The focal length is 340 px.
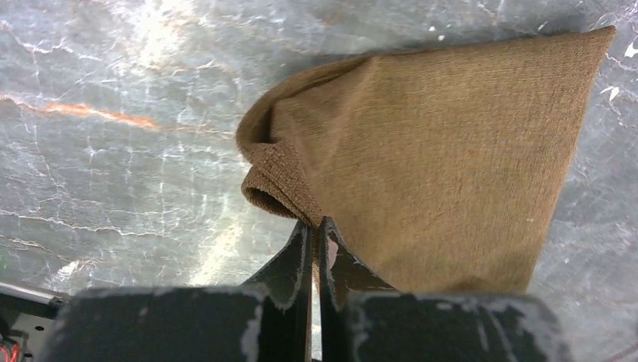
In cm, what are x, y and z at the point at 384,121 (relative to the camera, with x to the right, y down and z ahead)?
(3.8, -3.5, 19.8)

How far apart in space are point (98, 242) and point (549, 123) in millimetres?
302

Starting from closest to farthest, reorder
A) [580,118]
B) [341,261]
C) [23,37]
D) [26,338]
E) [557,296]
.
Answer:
[341,261] < [23,37] < [580,118] < [26,338] < [557,296]

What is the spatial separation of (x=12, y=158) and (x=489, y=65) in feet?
0.89

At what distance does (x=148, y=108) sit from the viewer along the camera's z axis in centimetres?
18.2

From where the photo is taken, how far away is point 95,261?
238 millimetres

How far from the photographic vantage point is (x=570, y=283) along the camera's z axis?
318mm

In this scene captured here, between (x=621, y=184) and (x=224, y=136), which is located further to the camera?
(x=621, y=184)

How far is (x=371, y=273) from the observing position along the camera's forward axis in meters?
0.09

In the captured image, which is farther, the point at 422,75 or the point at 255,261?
the point at 255,261

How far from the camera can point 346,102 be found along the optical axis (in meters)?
0.18

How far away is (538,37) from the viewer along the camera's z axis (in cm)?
18.3

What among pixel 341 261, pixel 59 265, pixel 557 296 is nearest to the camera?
pixel 341 261

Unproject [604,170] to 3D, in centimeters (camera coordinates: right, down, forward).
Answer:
(20.9, -0.8, 24.2)

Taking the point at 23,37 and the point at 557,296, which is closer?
the point at 23,37

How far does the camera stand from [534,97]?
0.19 metres

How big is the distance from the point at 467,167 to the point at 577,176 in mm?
94

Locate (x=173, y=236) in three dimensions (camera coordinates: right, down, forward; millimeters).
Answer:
(-101, 39, 233)

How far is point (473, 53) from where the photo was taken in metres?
0.18

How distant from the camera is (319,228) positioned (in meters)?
0.13

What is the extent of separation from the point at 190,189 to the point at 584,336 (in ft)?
1.49

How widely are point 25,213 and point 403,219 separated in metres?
0.25

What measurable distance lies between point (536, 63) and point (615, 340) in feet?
1.32
